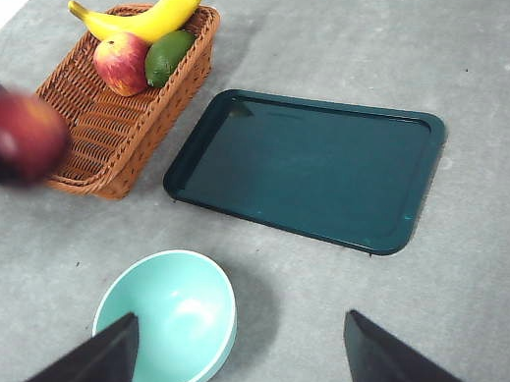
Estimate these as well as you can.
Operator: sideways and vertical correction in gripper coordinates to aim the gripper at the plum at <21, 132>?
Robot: It's 12.2cm to the left and 2.8cm up in the gripper's frame.
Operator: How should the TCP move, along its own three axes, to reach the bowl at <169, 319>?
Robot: Using the gripper's own axes, the move from the fingertips to the bowl at <169, 319> is 6.5cm to the left, 16.0cm down and 24.2cm forward.
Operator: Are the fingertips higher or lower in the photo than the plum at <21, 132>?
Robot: In the photo, the fingertips appear lower than the plum at <21, 132>.
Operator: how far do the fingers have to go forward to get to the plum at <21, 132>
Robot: 14.5cm along the approach axis.
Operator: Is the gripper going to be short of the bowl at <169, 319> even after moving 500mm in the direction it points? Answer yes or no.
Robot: No.
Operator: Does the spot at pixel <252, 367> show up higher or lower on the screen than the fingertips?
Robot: In the frame, the spot at pixel <252, 367> appears lower than the fingertips.
